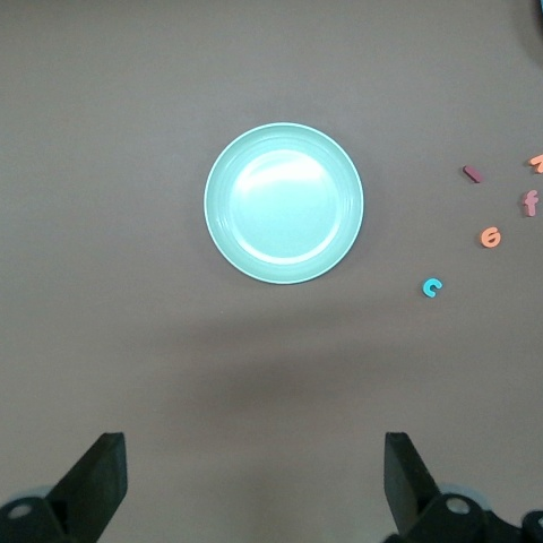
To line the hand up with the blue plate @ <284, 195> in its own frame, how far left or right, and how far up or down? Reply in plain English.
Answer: Go 1 cm to the right and 13 cm up.
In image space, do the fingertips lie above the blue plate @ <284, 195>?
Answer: No.
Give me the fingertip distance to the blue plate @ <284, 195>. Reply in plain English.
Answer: The blue plate @ <284, 195> is 43 cm away.
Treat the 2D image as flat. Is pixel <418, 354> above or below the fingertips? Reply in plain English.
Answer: Pixel <418, 354> appears above the fingertips in the 2D image.
